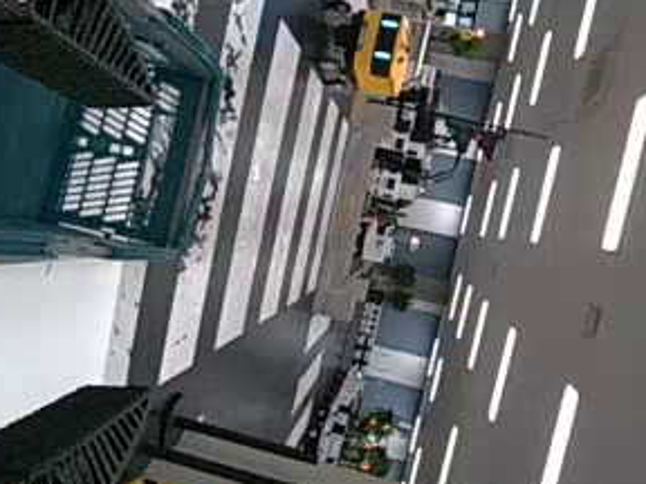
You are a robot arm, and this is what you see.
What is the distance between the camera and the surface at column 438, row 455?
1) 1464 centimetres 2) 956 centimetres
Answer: 2) 956 centimetres
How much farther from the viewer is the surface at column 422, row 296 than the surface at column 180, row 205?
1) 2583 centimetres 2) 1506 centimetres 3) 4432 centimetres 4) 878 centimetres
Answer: 2) 1506 centimetres
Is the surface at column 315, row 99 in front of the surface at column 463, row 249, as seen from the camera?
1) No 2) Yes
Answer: 2) Yes
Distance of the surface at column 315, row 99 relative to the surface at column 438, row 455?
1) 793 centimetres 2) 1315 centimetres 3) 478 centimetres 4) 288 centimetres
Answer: 1) 793 centimetres
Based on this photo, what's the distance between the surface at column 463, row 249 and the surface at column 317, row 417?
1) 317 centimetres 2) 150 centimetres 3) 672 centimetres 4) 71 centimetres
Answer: 3) 672 centimetres
